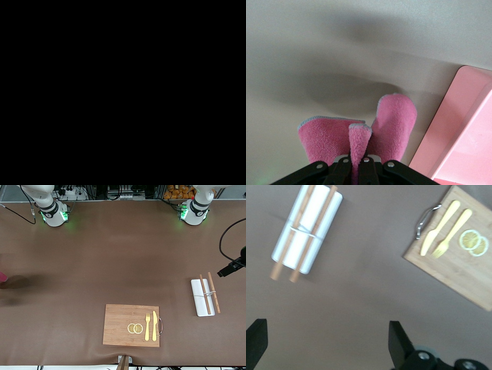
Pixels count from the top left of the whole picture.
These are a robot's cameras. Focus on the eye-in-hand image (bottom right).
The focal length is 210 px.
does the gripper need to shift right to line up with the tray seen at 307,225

No.

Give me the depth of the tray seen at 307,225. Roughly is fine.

Approximately 0.56 m.

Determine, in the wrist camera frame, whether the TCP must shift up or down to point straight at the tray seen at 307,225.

Up.

